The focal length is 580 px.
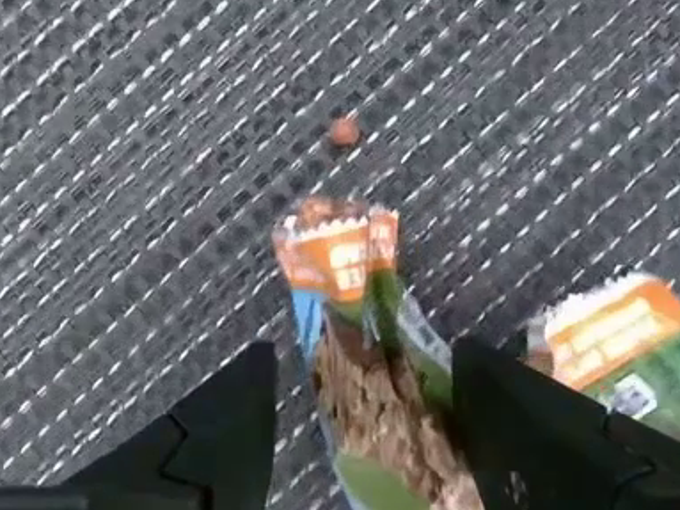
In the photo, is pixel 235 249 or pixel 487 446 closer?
pixel 487 446

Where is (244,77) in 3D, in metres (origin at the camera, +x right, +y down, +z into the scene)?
(-0.020, -0.037, 0.119)

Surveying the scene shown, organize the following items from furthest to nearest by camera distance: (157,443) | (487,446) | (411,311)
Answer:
(411,311) → (487,446) → (157,443)

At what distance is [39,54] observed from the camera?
4.61 inches

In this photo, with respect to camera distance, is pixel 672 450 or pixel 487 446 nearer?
pixel 672 450

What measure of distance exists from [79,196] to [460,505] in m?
0.095

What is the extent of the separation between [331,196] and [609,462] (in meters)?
0.073

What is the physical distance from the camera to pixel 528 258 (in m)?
0.121

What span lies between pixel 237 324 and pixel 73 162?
0.158 feet

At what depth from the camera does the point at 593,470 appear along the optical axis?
63 millimetres

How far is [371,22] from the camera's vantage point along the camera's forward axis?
121mm

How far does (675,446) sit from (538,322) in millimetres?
43

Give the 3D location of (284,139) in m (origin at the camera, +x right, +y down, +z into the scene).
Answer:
(-0.012, -0.024, 0.119)

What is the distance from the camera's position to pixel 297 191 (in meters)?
0.119

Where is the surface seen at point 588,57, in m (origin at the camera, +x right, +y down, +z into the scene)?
(0.052, -0.041, 0.123)

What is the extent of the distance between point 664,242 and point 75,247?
123mm

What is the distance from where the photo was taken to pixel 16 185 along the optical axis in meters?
0.116

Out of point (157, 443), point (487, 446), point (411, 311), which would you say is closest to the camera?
point (157, 443)

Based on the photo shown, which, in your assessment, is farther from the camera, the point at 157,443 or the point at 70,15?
the point at 70,15

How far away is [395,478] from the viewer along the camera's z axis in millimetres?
100

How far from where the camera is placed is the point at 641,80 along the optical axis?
12.3 cm

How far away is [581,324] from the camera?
0.108 meters
